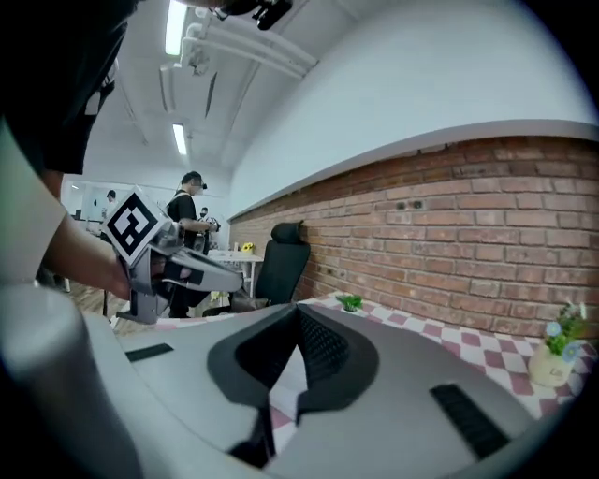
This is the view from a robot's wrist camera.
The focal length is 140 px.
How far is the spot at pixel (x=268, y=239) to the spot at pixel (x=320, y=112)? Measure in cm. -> around 134.0 centimetres
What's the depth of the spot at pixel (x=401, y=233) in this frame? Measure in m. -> around 0.535 metres
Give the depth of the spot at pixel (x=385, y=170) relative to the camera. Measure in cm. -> around 59.9 centimetres
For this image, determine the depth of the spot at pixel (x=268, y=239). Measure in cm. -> around 163.1 centimetres
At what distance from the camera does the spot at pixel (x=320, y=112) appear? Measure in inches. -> around 32.0 inches
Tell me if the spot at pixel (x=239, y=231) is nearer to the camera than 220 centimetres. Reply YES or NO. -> NO
